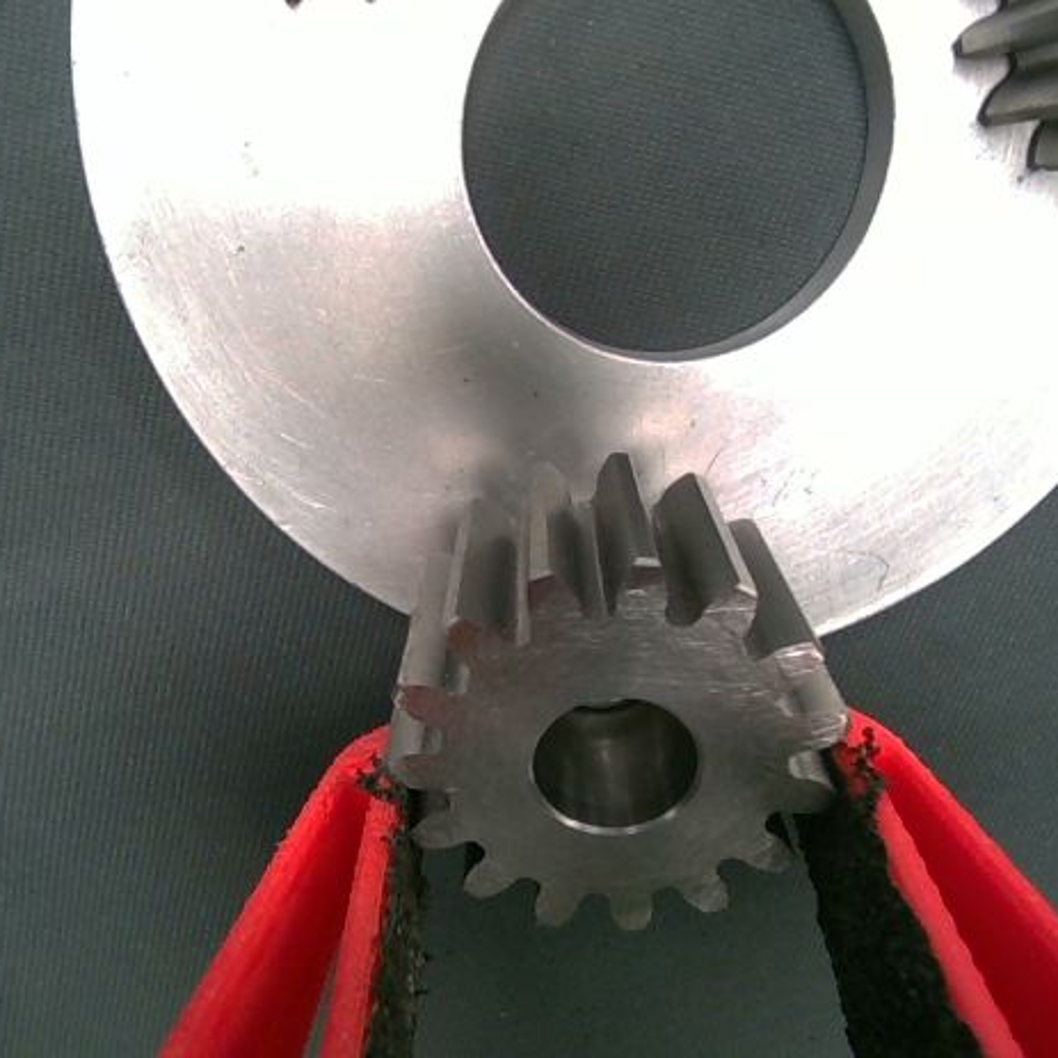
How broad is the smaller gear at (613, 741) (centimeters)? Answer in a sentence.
A gripper closing on the smaller gear at (613, 741) needs an opening of about 3.7 cm.
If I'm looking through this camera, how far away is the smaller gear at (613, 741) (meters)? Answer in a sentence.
Measured from the camera, the smaller gear at (613, 741) is 0.087 m away.
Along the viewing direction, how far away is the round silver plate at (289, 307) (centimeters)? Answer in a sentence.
In camera coordinates, the round silver plate at (289, 307) has a depth of 10.4 cm.
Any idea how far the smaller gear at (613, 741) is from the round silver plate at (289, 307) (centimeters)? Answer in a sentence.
From the smaller gear at (613, 741) to the round silver plate at (289, 307) it is 6.2 cm.
